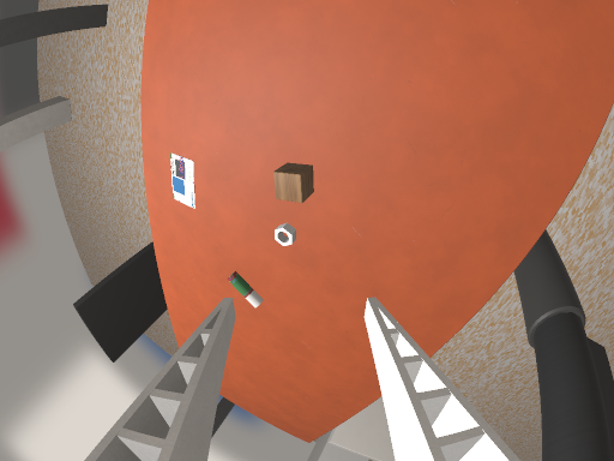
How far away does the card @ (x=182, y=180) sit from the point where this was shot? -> Somewhere near 41.6 centimetres.
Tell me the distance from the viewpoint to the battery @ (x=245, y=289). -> It's roughly 46.1 centimetres from the lens.
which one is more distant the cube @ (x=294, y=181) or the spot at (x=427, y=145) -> I'd go with the cube @ (x=294, y=181).
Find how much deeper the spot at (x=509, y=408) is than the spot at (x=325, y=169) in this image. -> Something like 133.8 centimetres.
